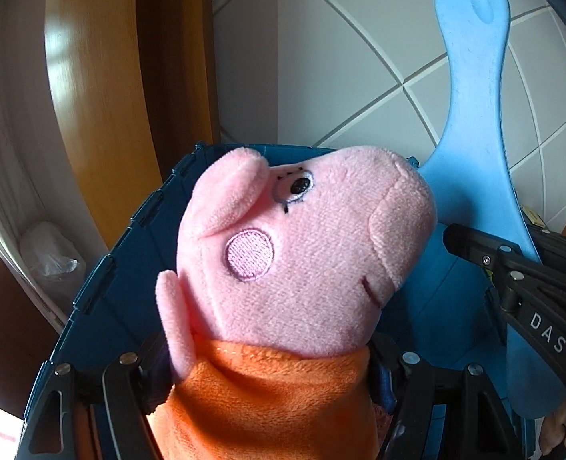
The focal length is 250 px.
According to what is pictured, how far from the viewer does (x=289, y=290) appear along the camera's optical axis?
73mm

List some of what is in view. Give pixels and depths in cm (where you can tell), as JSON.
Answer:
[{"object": "paddle", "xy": [473, 106]}, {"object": "pink pig plush", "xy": [301, 253], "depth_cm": 7.5}]

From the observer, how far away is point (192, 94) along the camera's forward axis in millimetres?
411

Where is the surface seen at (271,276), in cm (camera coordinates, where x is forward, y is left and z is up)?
(7.5, 0.4, -1.4)

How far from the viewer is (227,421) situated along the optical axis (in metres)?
0.06

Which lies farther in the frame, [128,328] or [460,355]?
[460,355]

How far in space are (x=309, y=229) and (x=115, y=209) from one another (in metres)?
0.66

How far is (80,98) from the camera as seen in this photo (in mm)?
344

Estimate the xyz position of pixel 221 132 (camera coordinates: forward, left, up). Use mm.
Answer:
(565, 150, 245)

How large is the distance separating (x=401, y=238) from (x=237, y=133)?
22.47 inches

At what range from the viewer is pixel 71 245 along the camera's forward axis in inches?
28.51

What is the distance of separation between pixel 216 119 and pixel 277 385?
0.52 m

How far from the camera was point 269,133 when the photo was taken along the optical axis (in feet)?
1.86

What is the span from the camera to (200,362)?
0.07 meters

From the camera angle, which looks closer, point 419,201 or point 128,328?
point 419,201

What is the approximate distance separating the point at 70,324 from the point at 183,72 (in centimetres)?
46.0

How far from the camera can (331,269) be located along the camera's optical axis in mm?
72

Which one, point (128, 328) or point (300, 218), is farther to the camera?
point (128, 328)
